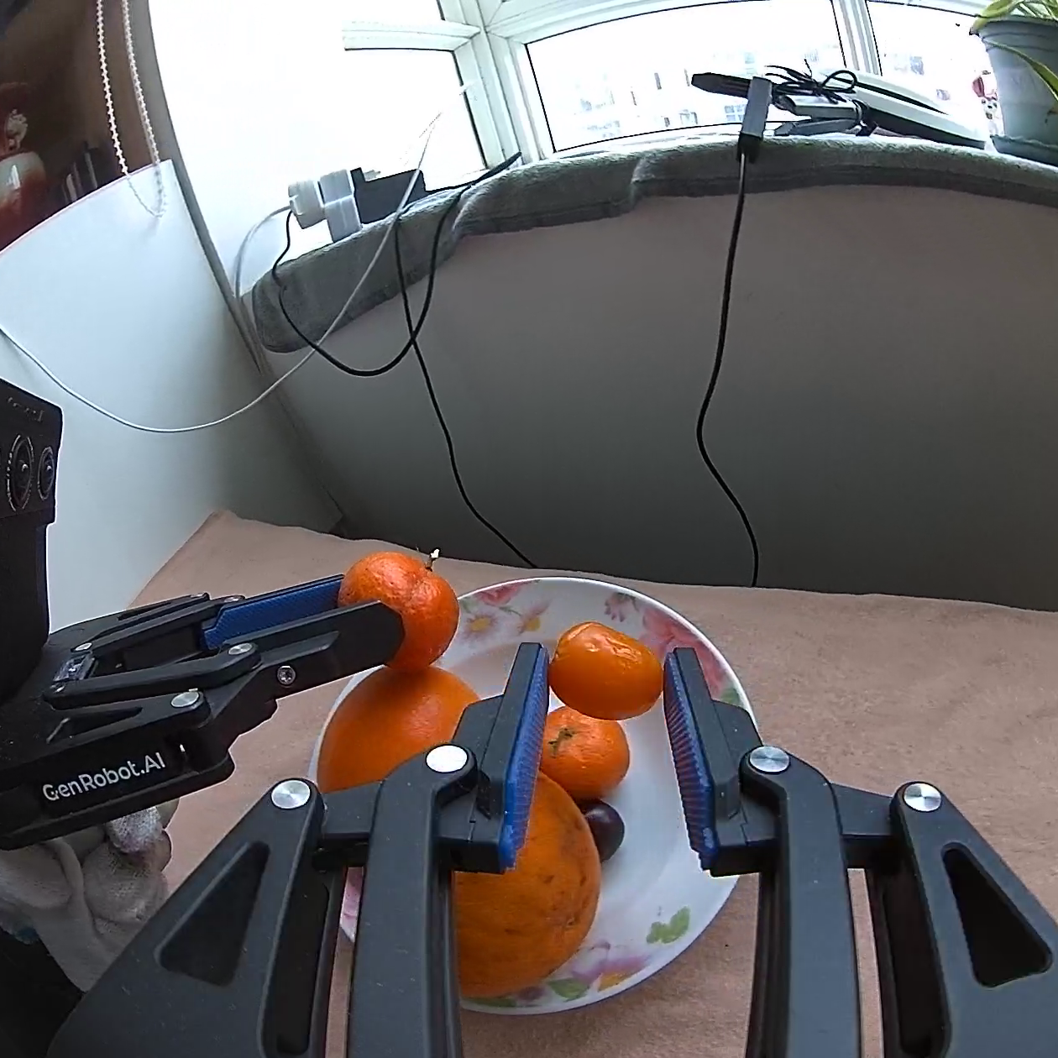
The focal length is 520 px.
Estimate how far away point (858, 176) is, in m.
0.201
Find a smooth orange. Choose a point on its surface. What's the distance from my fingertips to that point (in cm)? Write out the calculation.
Where the fingertips would meet: pixel (605, 673), depth ≈ 12.9 cm
Smooth orange: pixel (608, 676), depth ≈ 11.7 cm
Ahead = object depth − fingertip depth = 11.7 − 12.9 = -1.2 cm
Right of the fingertips ≈ 0.1 cm
Down from the fingertips ≈ -0.2 cm
Straight-line distance = √(ahead² + right² + down²) = √((-1.2)² + 0.1² + (-0.2)²) = 1.2 cm
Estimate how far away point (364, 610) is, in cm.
12.9
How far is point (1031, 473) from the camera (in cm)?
26.8
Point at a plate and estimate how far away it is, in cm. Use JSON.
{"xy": [655, 903], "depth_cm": 12.9}
